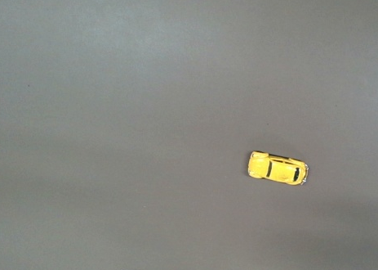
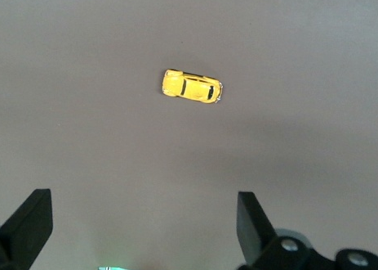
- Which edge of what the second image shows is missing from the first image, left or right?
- right
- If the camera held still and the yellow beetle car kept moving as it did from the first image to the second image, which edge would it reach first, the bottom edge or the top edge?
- the top edge
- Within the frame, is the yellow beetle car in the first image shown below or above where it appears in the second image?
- below
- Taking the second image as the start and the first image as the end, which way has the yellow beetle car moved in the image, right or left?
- right
